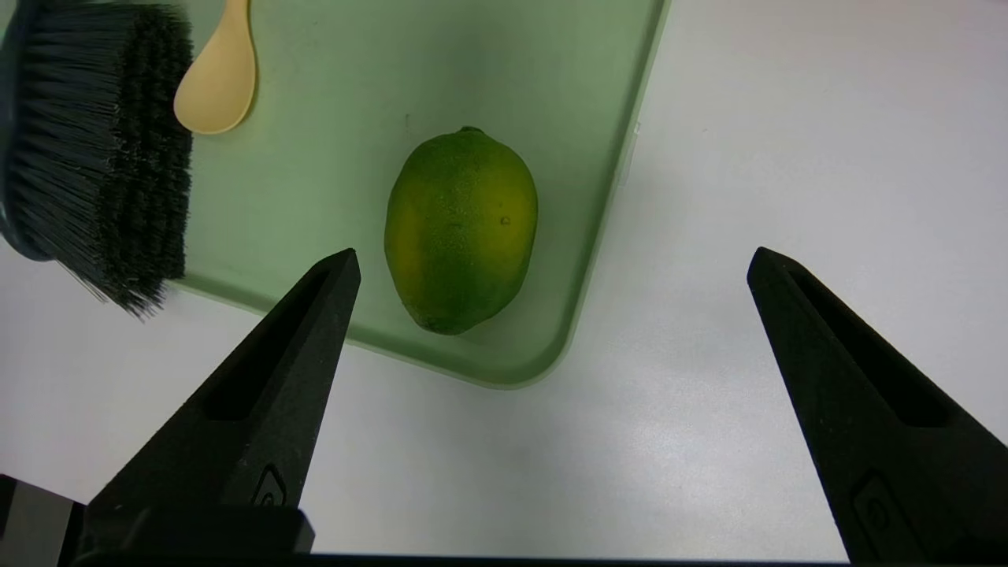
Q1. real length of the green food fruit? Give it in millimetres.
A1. 83

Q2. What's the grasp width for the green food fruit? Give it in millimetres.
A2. 58

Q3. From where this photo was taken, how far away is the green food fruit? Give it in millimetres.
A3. 187

